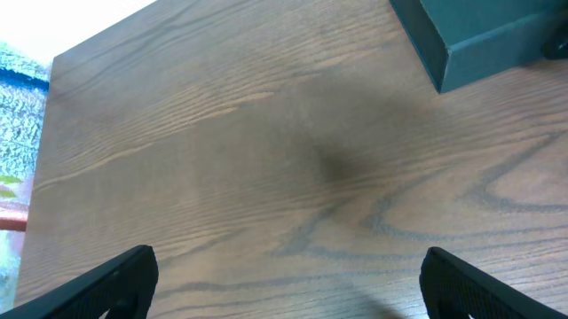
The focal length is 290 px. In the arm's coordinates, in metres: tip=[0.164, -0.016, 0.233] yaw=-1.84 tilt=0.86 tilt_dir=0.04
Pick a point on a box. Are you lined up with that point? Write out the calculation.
Box: pixel (476, 36)
Going straight down, the gripper lands at: (359, 265)
Offset right in the picture ≈ 0.130 m
Offset up in the picture ≈ 0.202 m
Picture right, in the arm's axes = (cos(yaw), sin(yaw)) = (cos(-1.84), sin(-1.84)) = (-0.266, -0.964)
Picture up, in the arm's axes = (-sin(yaw), cos(yaw)) = (0.964, -0.266)
Move = offset right × picture right + offset up × picture up = 0.130 × (-0.266, -0.964) + 0.202 × (0.964, -0.266) = (0.160, -0.179) m
New position = tip + move = (0.164, -0.016) + (0.160, -0.179) = (0.324, -0.195) m
Length of the move = √(0.160² + (-0.179)²) = 0.240 m
Lined up (within 0.02 m)? 0.240 ≥ 0.02, so no
